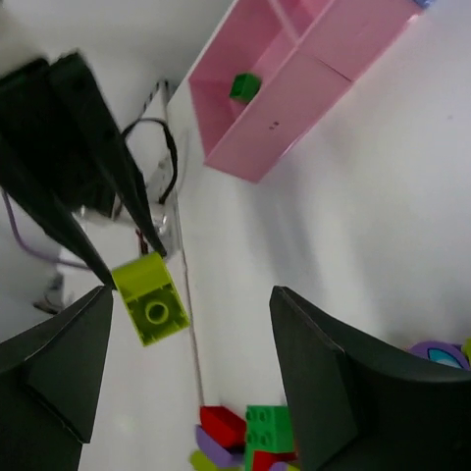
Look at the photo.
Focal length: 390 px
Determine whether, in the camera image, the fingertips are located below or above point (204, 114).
below
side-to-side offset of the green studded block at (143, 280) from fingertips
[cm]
2.9 to the left
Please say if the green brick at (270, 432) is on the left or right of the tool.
right
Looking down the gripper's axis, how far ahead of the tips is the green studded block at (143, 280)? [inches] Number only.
2.1
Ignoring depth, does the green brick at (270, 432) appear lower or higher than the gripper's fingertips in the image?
lower
